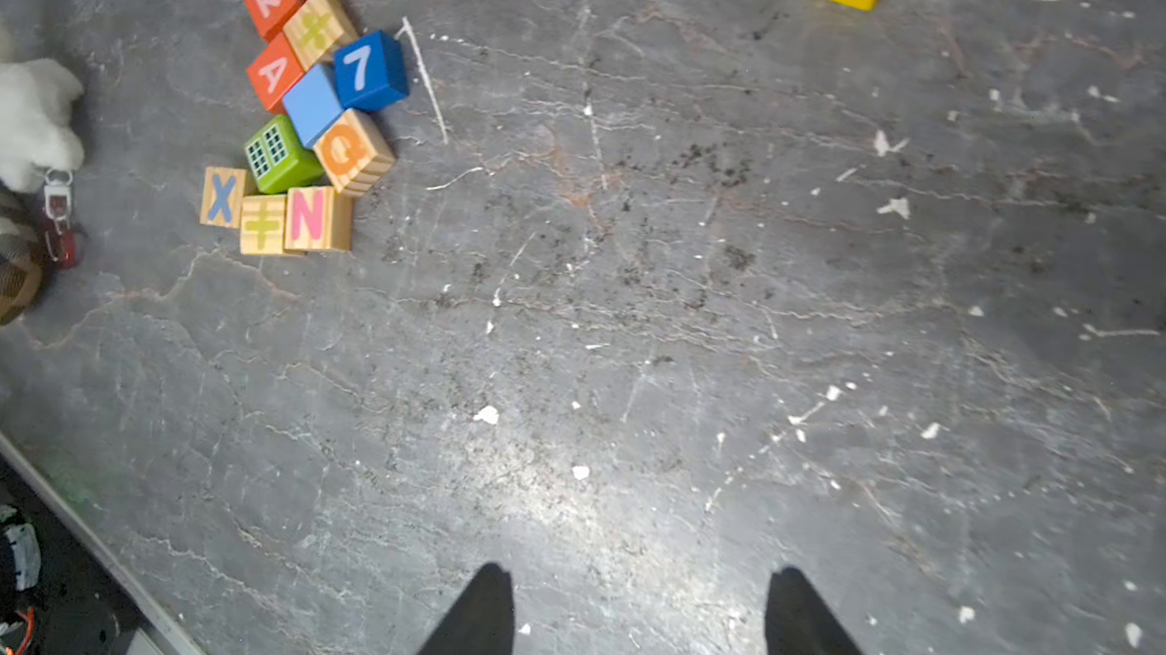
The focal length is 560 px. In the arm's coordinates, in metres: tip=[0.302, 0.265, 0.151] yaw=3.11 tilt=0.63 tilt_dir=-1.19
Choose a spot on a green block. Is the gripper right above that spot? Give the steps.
Green block: pixel (285, 167)
Where the gripper would land: (741, 441)
Gap right in the picture ≈ -0.227 m
Gap up in the picture ≈ 0.118 m
Picture right, in the arm's axes = (cos(yaw), sin(yaw)) = (cos(3.11), sin(3.11)) = (-1.000, 0.032)
Picture up, in the arm's axes = (-sin(yaw), cos(yaw)) = (-0.032, -1.000)
Move = gap right · picture right + gap up · picture up = -0.227 · (-1.000, 0.032) + 0.118 · (-0.032, -1.000) = (0.223, -0.125) m
Target = tip + move = (0.302, 0.265) + (0.223, -0.125) = (0.525, 0.140) m
Distance to move = √(0.223² + (-0.125)²) = 0.256 m
Lined up (within 0.02 m)? 0.256 ≥ 0.02, so no
